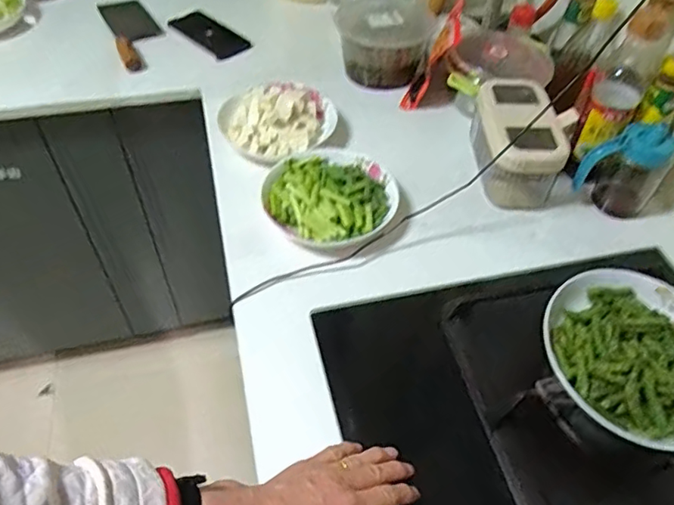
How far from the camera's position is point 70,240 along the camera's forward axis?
4.127ft

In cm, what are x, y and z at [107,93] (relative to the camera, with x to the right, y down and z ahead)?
(-37.3, -25.8, 90.1)

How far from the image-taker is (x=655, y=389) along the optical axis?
48.0 centimetres

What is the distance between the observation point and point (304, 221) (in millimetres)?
697

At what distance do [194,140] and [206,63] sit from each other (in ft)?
0.542

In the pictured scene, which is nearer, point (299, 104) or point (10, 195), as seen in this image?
point (299, 104)

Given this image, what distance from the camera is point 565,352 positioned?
506 mm

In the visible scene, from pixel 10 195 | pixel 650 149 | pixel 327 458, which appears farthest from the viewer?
pixel 10 195

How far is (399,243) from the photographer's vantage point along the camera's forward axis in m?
0.722

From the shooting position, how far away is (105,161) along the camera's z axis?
1077 millimetres

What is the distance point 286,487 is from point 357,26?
0.764 m

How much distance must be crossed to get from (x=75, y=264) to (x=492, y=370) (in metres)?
1.097

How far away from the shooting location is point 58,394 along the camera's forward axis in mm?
1556

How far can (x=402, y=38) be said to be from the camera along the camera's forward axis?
2.955ft

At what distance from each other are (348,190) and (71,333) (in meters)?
1.099

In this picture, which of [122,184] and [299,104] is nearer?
[299,104]

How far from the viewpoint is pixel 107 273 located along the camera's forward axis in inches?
54.45

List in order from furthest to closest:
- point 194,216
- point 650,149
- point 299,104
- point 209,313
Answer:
point 209,313 > point 194,216 > point 299,104 > point 650,149

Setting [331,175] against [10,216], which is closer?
[331,175]

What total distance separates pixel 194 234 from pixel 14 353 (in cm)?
59.9

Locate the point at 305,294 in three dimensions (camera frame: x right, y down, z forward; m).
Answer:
(-0.040, 0.052, 0.692)

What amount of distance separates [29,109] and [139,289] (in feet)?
2.109

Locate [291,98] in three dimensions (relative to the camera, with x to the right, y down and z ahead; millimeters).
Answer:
(-67, -226, 813)
